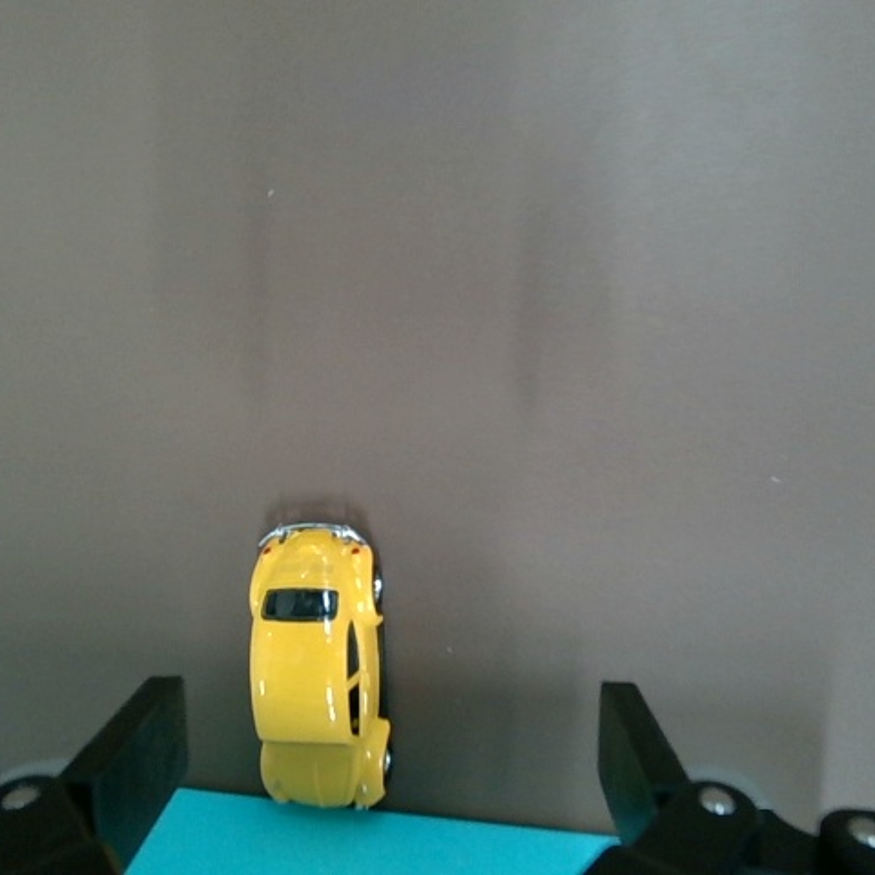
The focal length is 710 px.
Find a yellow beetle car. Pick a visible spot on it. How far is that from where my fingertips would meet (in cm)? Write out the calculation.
Where the fingertips would meet: pixel (399, 697), depth ~ 16.4 cm
Yellow beetle car: pixel (318, 584), depth ~ 24.0 cm
Forward = object depth - fingertip depth = 24.0 - 16.4 = 7.6 cm
Right of the fingertips ~ -3.3 cm
Down from the fingertips ~ -1.1 cm
Straight-line distance = sqrt(forward**2 + right**2 + down**2) = sqrt(7.6**2 + (-3.3)**2 + (-1.1)**2) = 8.4 cm
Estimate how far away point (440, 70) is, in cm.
24.0
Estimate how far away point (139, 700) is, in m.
0.136
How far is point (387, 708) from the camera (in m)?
0.273
